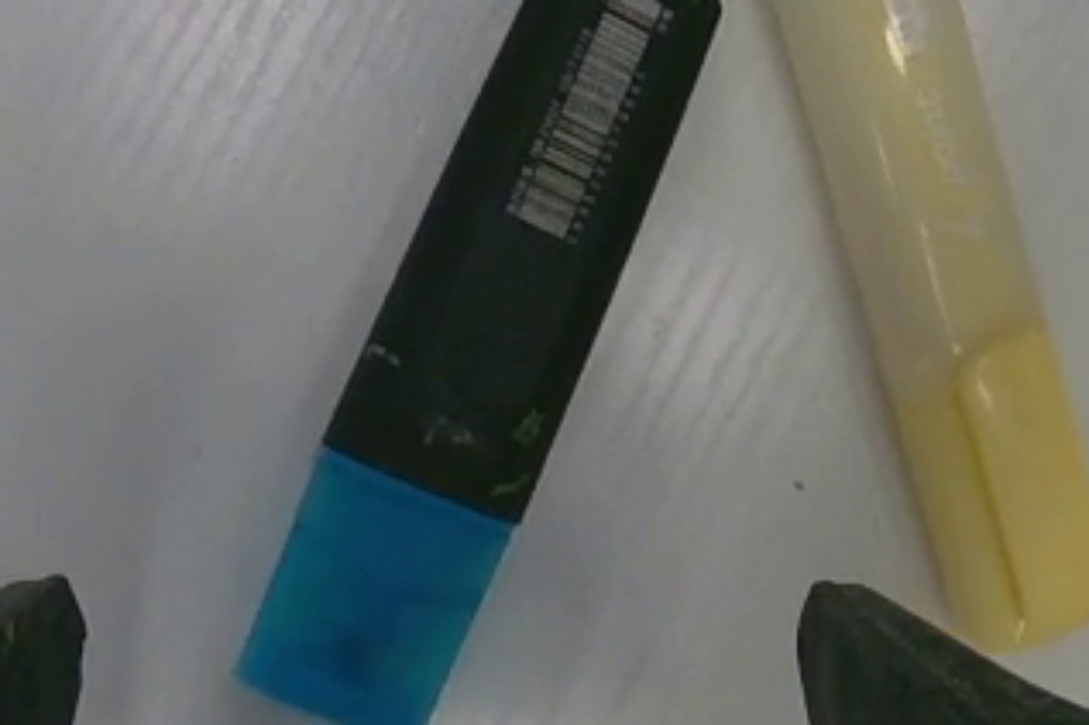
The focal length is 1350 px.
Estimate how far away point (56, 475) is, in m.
0.17
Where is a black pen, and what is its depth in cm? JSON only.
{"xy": [513, 245], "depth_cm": 16.6}
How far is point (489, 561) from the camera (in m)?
0.17
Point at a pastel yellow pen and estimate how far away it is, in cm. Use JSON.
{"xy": [894, 63], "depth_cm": 17.5}
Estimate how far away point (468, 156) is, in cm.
16.7
